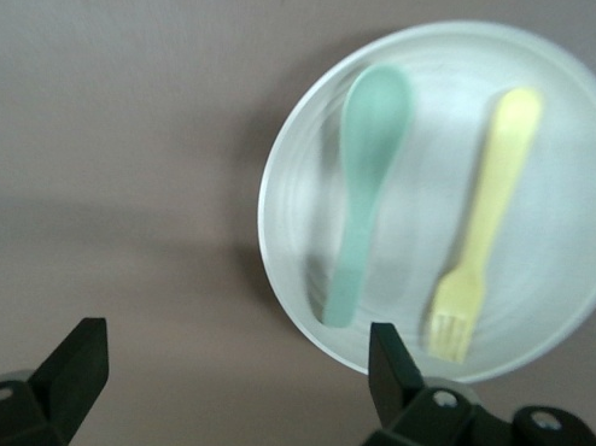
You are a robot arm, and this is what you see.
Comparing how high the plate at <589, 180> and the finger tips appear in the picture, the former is higher.
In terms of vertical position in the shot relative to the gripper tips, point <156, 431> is further down.
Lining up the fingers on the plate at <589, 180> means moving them 0.20 meters to the right and 0.05 meters up.
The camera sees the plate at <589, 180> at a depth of 0.27 meters.
